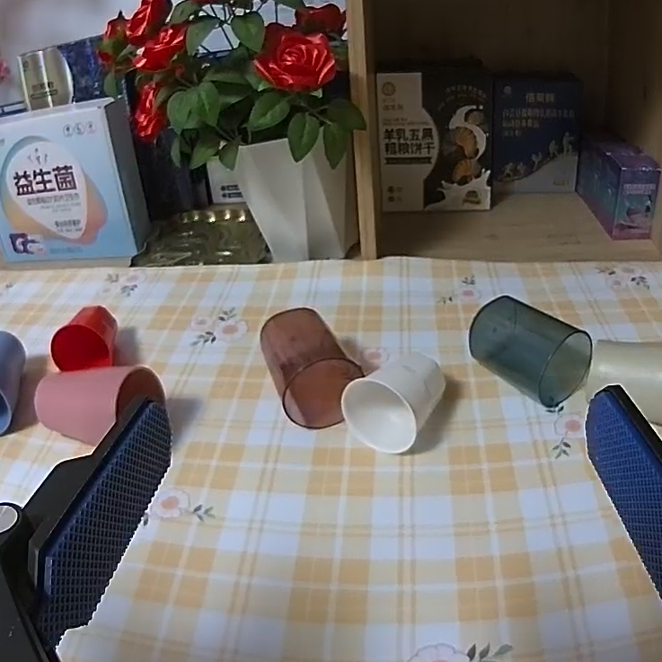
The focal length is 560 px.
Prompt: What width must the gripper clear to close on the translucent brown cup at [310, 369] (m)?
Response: Around 0.06 metres, I'd say.

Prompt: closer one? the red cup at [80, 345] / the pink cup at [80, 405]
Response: The pink cup, by the look of it.

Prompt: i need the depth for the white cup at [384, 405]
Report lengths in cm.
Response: About 42 centimetres.

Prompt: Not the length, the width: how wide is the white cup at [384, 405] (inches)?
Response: It's about 2 inches across.

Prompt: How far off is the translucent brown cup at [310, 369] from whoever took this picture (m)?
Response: 0.41 metres, roughly.

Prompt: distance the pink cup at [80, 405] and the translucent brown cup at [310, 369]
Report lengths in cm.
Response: Straight line: 19 centimetres.

